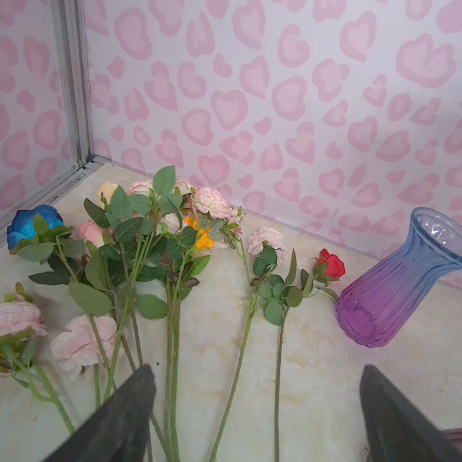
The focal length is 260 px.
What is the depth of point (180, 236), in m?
0.421
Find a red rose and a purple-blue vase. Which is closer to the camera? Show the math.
Red rose: at (335, 266), depth ≈ 50.6 cm
Purple-blue vase: at (440, 248), depth ≈ 31.2 cm
Comparison: 31.2 < 50.6
Closer to the camera: purple-blue vase
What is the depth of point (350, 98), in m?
0.484
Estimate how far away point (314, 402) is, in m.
0.359
